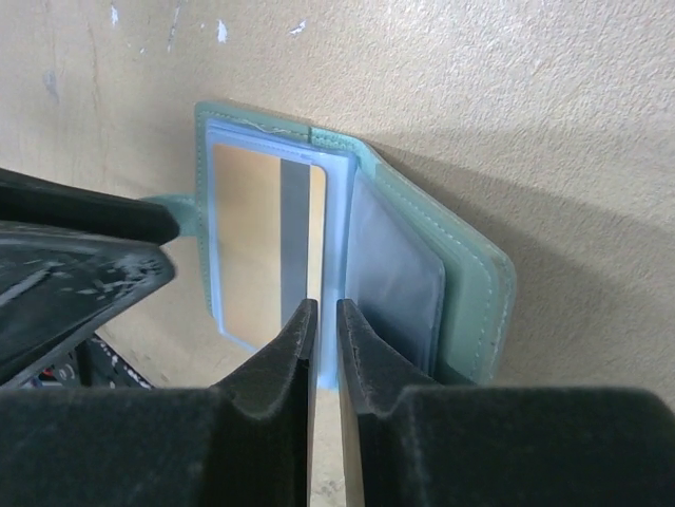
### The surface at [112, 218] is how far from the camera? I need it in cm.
Looks like 17.1 centimetres.

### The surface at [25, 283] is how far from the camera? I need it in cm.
Looks like 13.1 centimetres.

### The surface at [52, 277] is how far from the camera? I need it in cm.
Looks like 13.3 centimetres.

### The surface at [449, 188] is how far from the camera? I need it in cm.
Looks like 13.3 centimetres.

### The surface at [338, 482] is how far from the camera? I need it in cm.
Looks like 21.4 centimetres.

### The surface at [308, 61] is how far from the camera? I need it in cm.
Looks like 14.8 centimetres.

